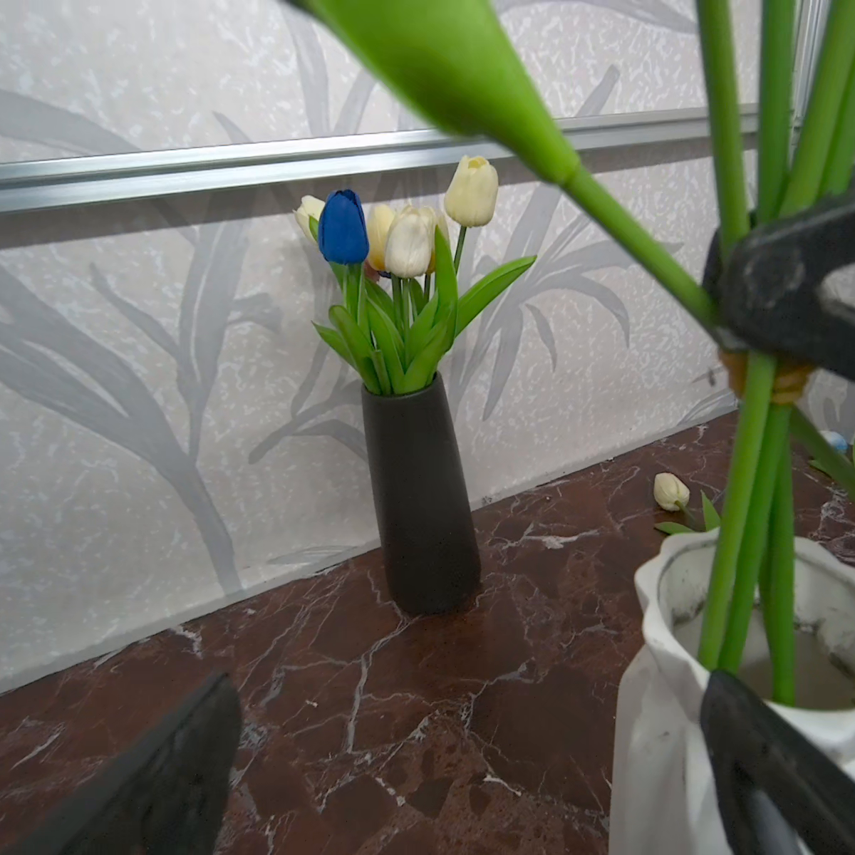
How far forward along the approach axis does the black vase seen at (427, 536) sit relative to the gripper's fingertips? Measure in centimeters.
28 cm
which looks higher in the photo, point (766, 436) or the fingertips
Point (766, 436)
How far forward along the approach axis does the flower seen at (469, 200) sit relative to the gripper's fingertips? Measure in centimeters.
30 cm
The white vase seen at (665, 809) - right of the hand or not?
Yes
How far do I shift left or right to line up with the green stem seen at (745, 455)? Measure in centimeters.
Right: 6 cm
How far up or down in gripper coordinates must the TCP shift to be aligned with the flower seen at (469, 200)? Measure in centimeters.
Up: 7 cm
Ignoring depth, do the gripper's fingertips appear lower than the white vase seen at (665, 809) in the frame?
No
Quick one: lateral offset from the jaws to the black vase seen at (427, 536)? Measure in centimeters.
Left: 3 cm
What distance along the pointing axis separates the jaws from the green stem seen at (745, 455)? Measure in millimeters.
24 mm
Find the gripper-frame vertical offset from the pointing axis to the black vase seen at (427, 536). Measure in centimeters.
Down: 19 cm
